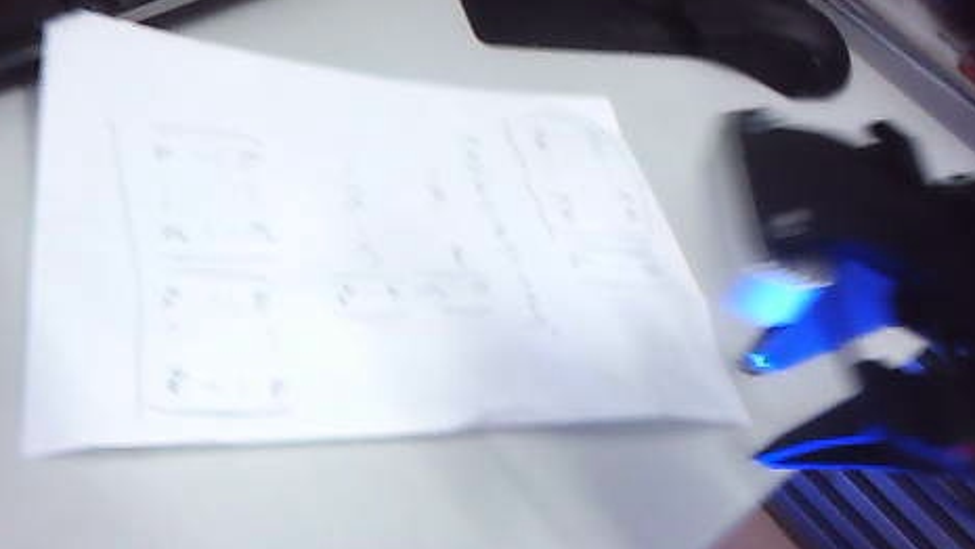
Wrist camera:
| the paper at 288,250 longest visible dimension | 11.7 inches |
| more remote of the mouse and the paper at 288,250 | the mouse |
| the mouse at 760,32 → the paper at 288,250 length | 13.4 inches |
